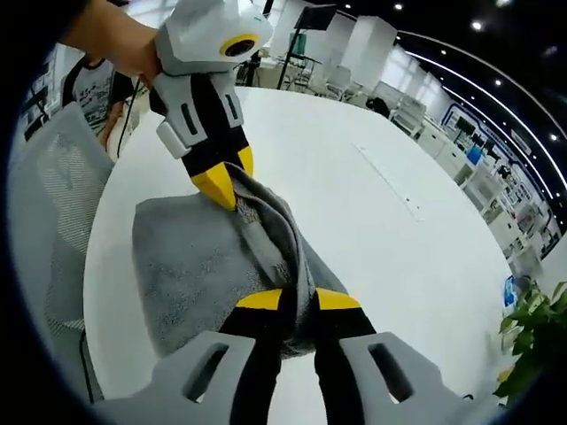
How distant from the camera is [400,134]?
82.0cm

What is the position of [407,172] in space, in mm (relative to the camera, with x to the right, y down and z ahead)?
(348, -108, 488)

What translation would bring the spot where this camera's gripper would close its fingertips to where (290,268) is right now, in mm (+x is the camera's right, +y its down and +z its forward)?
(-14, -10, 6)

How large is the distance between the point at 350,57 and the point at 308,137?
173.88 inches

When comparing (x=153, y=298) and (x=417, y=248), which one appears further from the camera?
(x=417, y=248)

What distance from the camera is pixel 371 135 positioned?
60.7 centimetres

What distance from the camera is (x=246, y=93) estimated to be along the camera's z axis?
23.13 inches

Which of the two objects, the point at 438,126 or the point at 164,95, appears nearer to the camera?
the point at 164,95

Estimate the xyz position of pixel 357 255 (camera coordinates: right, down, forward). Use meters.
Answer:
(0.087, 0.065, 0.240)

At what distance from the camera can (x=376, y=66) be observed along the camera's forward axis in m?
3.167

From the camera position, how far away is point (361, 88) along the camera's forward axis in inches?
116.27

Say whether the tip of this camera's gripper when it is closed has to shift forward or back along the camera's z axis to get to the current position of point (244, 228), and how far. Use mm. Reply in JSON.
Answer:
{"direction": "forward", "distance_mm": 30}

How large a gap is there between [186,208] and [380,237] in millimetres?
273

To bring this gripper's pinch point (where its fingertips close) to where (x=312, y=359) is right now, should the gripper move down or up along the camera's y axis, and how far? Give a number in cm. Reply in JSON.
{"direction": "down", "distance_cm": 9.4}

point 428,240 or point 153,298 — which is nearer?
point 153,298

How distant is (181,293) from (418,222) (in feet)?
1.356

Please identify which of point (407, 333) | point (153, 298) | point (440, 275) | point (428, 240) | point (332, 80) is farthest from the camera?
point (332, 80)

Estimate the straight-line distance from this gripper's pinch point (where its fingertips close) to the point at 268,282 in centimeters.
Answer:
3.1

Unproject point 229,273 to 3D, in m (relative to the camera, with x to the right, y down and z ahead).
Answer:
(-0.052, 0.053, 0.139)

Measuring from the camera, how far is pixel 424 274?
24.3 cm

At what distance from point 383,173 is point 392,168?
0.238 feet

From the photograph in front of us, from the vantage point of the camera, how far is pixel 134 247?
13.7 cm

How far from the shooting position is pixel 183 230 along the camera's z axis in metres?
0.156

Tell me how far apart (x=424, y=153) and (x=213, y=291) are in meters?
1.011

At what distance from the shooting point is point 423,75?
3.841 meters

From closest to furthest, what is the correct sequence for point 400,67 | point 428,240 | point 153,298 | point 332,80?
point 153,298 < point 428,240 < point 332,80 < point 400,67

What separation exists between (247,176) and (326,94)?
3022 millimetres
